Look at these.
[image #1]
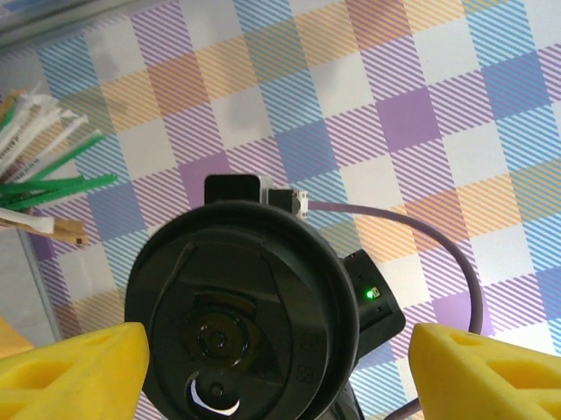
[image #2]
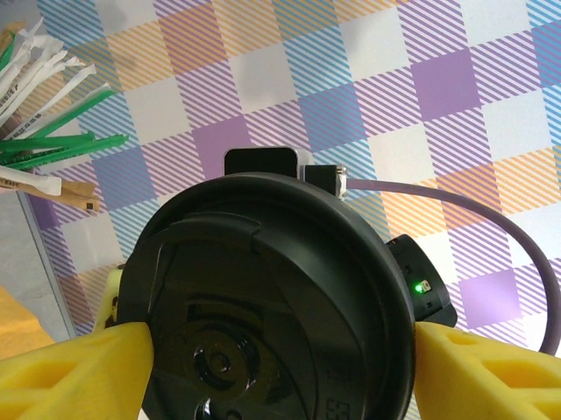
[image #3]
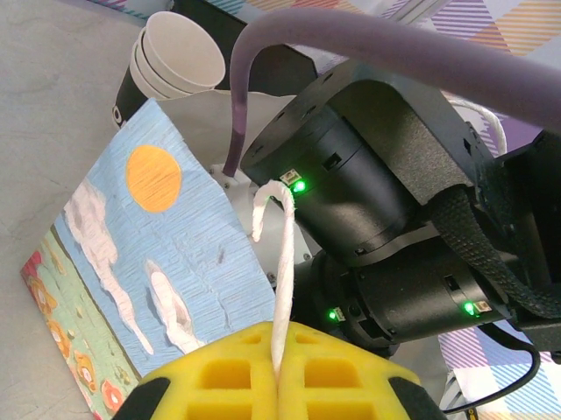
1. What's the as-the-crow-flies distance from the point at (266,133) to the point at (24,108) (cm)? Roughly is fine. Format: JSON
{"estimate_cm": 35}
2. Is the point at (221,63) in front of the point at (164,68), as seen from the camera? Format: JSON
{"estimate": false}
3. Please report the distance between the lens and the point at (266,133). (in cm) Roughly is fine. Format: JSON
{"estimate_cm": 14}
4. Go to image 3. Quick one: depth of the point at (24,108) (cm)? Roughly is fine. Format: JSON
{"estimate_cm": 36}
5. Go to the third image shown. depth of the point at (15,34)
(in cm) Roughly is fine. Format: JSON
{"estimate_cm": 38}
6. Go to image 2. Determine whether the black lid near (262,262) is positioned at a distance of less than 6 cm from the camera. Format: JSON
{"estimate": false}
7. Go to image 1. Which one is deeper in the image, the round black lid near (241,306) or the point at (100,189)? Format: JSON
{"estimate": "point at (100,189)"}
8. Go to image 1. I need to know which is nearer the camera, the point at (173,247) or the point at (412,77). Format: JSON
{"estimate": "point at (173,247)"}
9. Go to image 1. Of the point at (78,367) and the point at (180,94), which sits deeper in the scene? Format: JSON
{"estimate": "point at (180,94)"}
